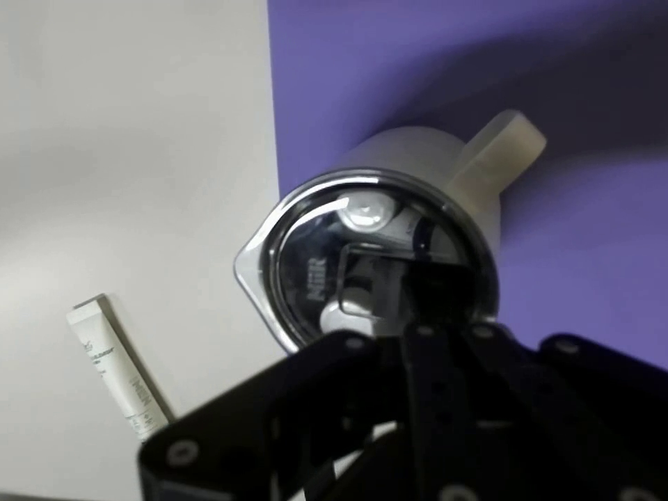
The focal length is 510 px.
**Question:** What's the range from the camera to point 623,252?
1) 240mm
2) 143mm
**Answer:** 1)

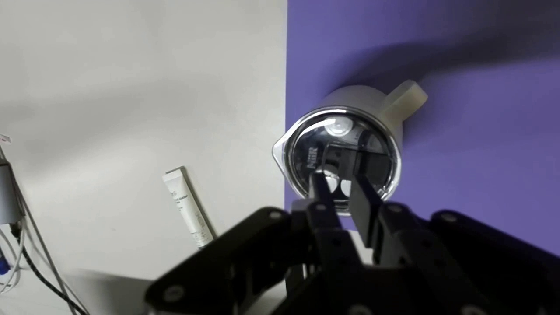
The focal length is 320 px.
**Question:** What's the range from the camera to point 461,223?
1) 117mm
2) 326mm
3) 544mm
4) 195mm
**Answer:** 1)

